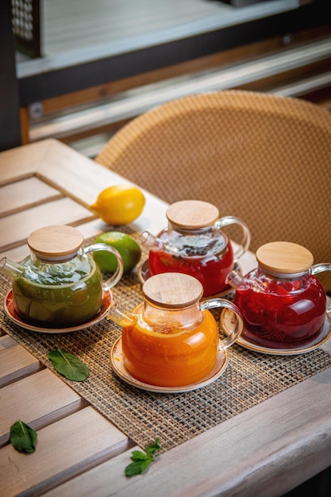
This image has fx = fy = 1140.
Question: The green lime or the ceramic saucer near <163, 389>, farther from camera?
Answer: The green lime is more distant.

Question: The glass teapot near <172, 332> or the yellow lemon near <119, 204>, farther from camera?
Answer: The yellow lemon is more distant.

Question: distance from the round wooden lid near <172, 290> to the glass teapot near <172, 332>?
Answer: Roughly 0.05 meters.

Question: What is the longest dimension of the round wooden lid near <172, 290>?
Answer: Roughly 0.08 meters.

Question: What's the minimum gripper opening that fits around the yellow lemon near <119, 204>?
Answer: Somewhere near 0.06 meters.

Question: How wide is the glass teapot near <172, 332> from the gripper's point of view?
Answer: Somewhere near 0.15 meters.

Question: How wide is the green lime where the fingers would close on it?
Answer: Probably around 0.06 meters.

